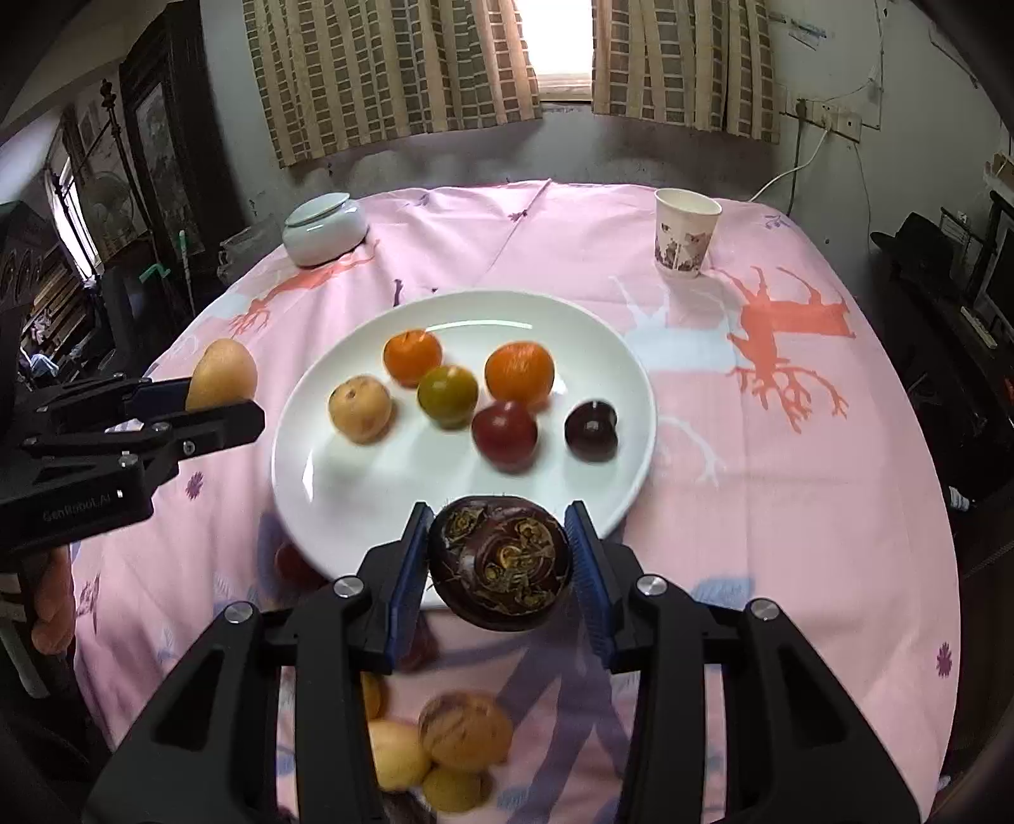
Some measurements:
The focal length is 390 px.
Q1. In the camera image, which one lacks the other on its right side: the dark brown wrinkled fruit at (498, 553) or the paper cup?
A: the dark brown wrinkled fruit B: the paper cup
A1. B

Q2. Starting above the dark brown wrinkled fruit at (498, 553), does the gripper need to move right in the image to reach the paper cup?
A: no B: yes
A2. B

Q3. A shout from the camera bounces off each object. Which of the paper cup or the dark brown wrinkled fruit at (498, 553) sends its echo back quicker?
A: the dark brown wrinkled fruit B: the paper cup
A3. A

